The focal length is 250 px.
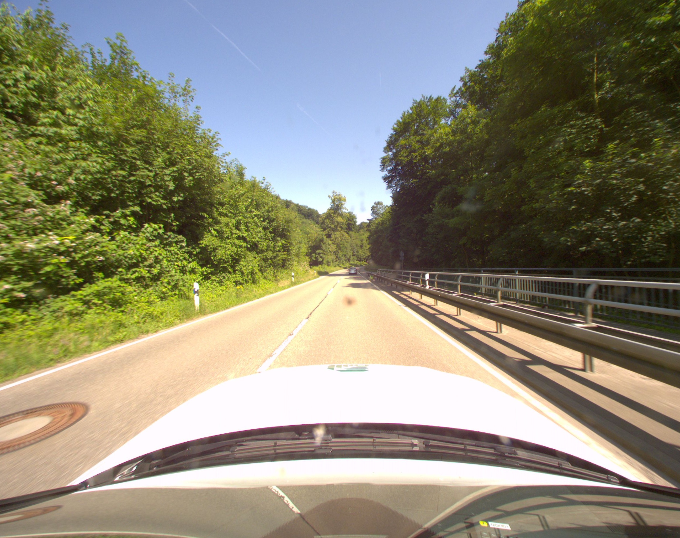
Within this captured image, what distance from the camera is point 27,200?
5.60 metres

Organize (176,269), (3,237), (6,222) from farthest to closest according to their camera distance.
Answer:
(176,269) > (6,222) > (3,237)

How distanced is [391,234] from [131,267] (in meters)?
41.9

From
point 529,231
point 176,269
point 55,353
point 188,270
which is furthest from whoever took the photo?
point 529,231

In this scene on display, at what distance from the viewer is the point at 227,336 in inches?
235

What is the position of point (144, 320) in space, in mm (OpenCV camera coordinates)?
(-5694, 1474, 7226)

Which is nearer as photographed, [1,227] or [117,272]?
[1,227]

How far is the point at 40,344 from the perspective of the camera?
15.1 ft

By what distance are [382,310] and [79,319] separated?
26.8 feet

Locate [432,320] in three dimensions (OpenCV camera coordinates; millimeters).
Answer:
(2450, 1438, 7077)

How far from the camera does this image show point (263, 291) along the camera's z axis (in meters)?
16.2

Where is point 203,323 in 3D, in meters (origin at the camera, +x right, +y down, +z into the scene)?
(-4.20, 1.63, 7.55)

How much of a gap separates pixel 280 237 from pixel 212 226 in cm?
1181

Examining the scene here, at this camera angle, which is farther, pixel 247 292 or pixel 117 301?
pixel 247 292

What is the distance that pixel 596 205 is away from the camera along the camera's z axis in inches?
387

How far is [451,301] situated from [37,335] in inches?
354

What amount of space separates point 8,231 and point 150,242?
12.3 feet

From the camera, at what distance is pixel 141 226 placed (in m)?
9.41

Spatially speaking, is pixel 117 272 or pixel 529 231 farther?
pixel 529 231

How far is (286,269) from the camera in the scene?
2808cm

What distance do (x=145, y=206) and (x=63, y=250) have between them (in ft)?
14.7

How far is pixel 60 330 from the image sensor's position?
17.2 feet

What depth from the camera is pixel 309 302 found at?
39.0 ft
